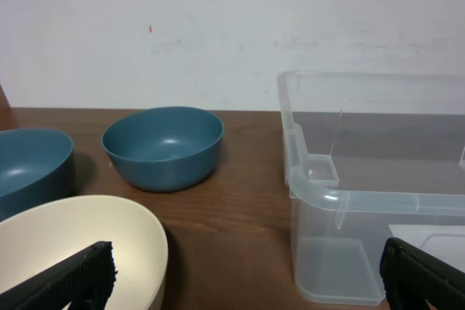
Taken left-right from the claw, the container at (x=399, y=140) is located 238 millimeters to the right.
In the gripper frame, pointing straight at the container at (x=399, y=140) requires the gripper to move down.
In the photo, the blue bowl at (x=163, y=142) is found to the left of the gripper.
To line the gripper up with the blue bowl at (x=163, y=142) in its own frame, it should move 133 millimeters to the left and 114 millimeters down.
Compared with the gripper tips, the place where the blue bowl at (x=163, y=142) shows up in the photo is higher.
